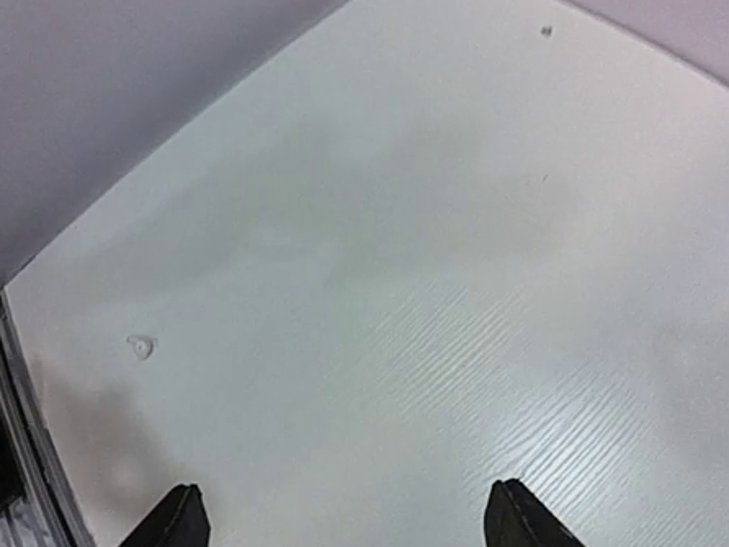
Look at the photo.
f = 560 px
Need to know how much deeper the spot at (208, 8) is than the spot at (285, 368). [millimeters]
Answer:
163
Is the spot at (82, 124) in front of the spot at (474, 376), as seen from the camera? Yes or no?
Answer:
No
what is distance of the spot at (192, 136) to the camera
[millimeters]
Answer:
594
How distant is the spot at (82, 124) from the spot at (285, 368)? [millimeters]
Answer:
400
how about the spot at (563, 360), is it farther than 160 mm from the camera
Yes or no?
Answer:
Yes
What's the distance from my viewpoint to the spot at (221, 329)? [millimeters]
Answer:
468
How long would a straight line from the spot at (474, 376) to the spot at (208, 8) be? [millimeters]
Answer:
516
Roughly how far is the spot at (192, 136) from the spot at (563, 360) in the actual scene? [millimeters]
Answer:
453
